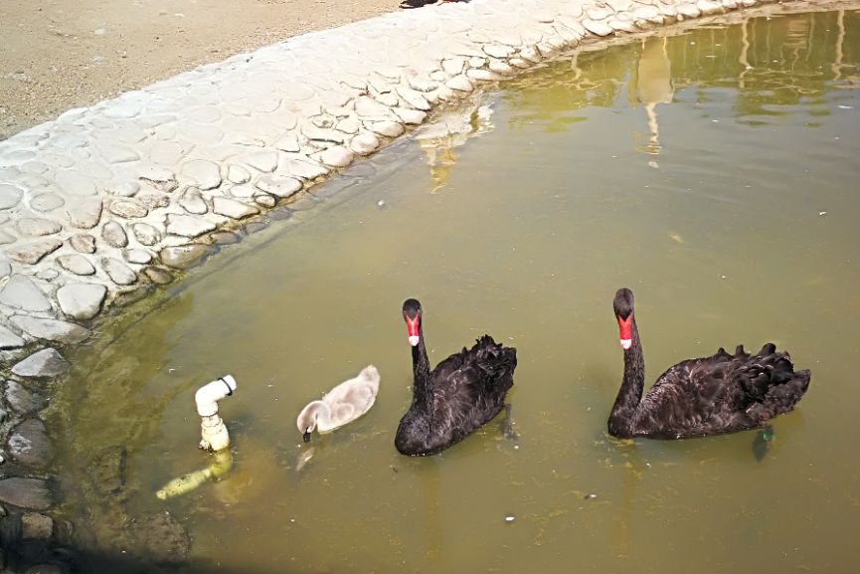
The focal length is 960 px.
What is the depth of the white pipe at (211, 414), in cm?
503.5
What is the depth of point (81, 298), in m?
6.605
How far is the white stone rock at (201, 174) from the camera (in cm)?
818.8
